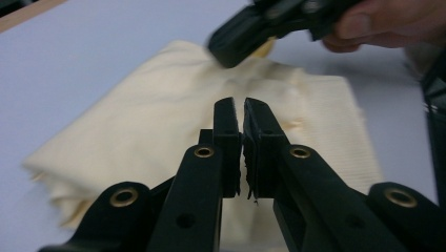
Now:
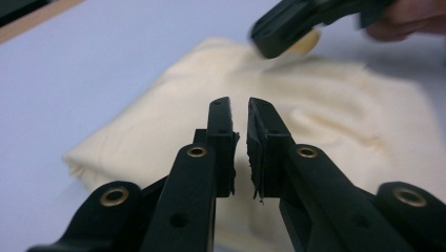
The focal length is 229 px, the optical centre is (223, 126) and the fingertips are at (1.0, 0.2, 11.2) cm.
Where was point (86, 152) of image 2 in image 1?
[46, 157]
